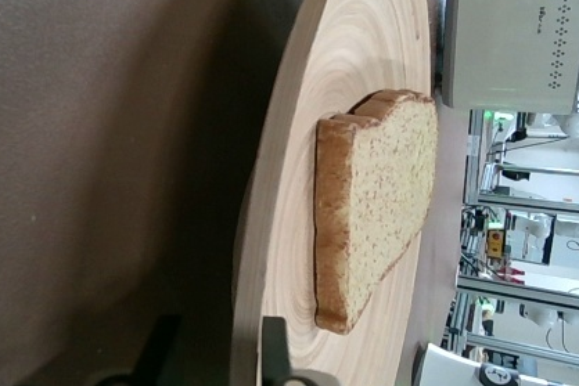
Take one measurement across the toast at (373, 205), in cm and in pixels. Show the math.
Physical size ≈ 12.0 cm
Opposite edges: (371, 299), (377, 91)
Size in pixels = √((377 - 371)² + (299 - 91)²) = 208 px
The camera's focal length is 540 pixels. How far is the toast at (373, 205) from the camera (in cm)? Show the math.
Depth = focal length × physical size / size in pixels = 540 × 12.0 / 208 = 31.2 cm
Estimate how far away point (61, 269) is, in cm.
13.8
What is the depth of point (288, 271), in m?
0.243
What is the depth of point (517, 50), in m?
0.677
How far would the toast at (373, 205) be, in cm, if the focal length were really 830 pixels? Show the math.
Depth = focal length × physical size / size in pixels = 830 × 12.0 / 208 = 47.9 cm
